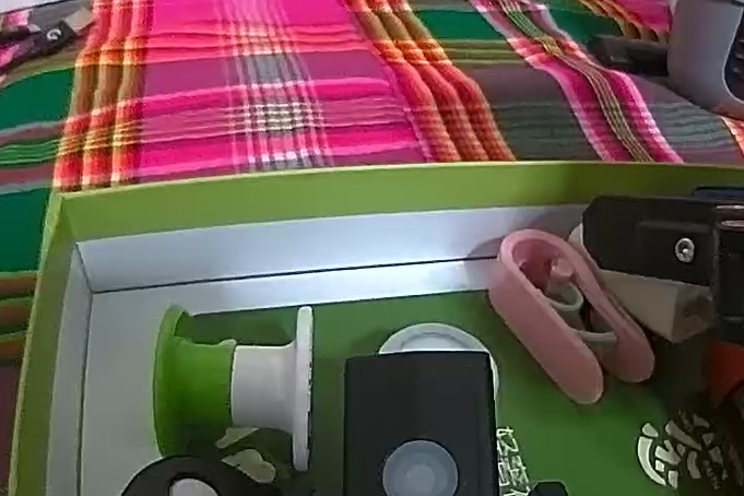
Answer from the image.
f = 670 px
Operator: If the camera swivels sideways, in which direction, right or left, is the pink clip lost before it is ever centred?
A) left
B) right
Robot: A) left
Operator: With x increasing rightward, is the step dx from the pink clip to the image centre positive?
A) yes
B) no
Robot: B) no
